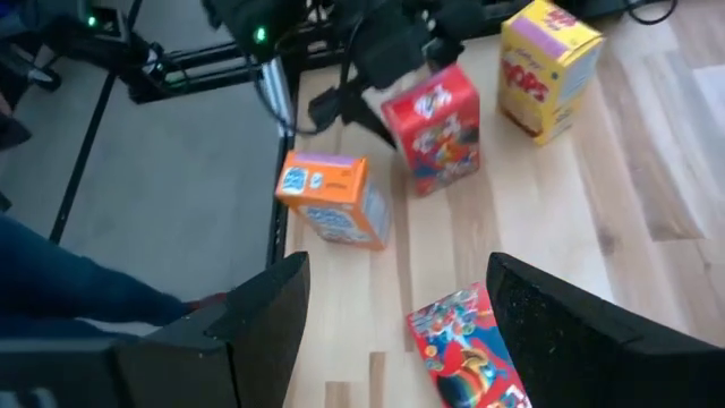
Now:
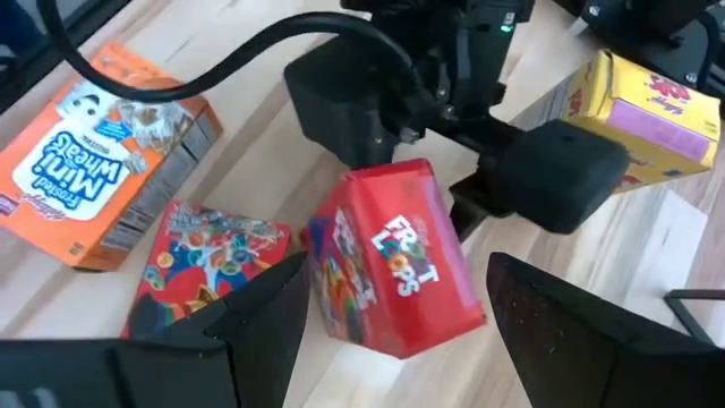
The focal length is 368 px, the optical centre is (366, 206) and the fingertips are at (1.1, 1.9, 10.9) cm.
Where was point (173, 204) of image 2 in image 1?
[409, 317]
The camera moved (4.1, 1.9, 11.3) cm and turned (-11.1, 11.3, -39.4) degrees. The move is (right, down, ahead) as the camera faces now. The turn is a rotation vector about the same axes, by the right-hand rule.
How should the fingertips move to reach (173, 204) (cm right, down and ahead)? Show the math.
Same point in image 1: (409, 317)
Lens distortion: small
Without the rotation = (409, 317) rotated by (11.1, -11.3, 39.4) degrees = (286, 227)
Disparity in x = 286 − 173 = 113 px
Pixels from centre = 286 − 366 = -80 px
Depth = (focal length × move right − pixels from centre × move ahead) ÷ disparity = (368 × 4.1 − (-80) × 11.3) ÷ 113 = (1508.8 − (-904)) ÷ 113 = 2412.8 ÷ 113 = 21.4 cm
Right of the camera = (x − centre x) × depth ÷ focal length = (173 − 366) × 21.4 ÷ 368 = -11.2 cm
Down from the camera = (y − centre y) × depth ÷ focal length = (204 − 206) × 21.4 ÷ 368 = -0.1 cm
From the fingertips = (right, down, depth) − fingertips = (-11.2, -0.1, 21.4) − (1.1, 1.9, 10.9) = (-12.3, -2.0, 10.5) cm
If I closed now, would that point be between the fingertips? no
